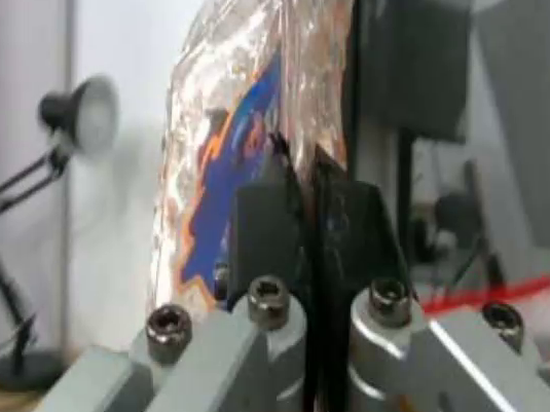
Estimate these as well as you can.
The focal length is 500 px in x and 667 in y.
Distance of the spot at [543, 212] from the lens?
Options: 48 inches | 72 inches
72 inches
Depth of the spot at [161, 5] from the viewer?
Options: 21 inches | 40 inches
40 inches
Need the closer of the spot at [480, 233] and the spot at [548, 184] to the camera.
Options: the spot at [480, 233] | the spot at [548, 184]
the spot at [548, 184]
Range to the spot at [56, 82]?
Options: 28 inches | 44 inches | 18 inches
44 inches
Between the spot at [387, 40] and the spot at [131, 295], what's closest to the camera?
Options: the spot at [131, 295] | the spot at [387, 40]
the spot at [387, 40]
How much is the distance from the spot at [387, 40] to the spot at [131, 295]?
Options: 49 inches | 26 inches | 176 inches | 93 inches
26 inches
